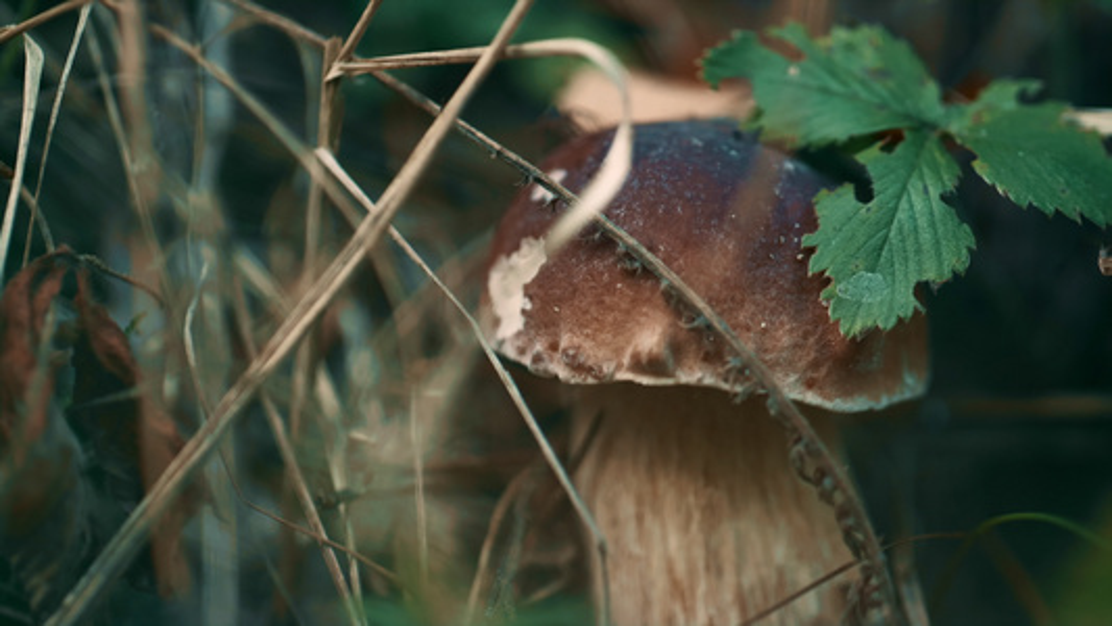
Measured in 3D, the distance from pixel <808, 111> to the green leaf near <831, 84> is 1 cm.
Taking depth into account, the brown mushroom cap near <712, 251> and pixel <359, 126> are 13 cm apart.
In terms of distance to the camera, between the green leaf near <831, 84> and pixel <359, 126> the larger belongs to pixel <359, 126>.
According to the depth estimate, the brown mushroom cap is 18 cm from the camera.
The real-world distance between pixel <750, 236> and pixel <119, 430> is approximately 12 cm.
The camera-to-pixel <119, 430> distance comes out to 19 cm.
